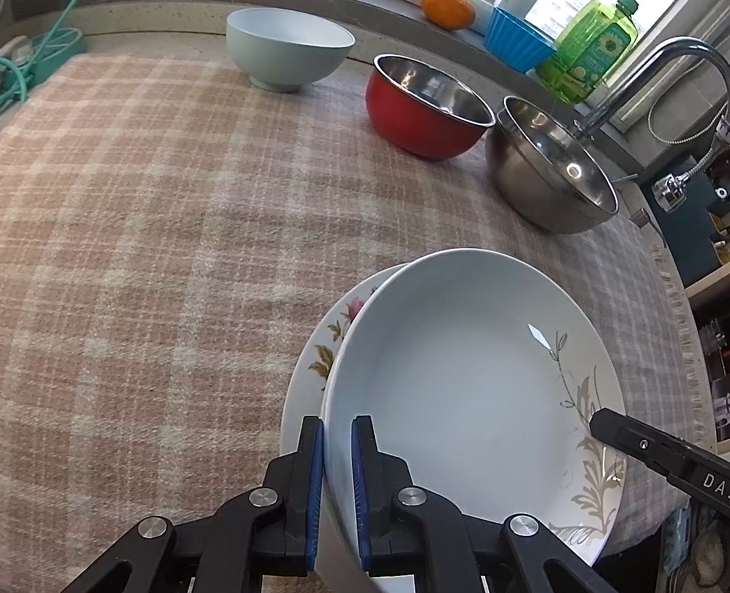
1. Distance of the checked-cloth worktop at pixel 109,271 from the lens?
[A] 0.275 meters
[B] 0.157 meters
B
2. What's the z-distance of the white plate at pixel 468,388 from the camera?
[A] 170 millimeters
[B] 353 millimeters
A
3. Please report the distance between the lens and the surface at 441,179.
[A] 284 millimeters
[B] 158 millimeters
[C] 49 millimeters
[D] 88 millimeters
A
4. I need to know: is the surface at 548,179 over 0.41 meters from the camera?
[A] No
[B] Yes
A
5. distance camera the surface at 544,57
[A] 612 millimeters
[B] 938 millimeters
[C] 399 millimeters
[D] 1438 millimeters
C
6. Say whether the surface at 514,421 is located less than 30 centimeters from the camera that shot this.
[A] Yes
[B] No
A
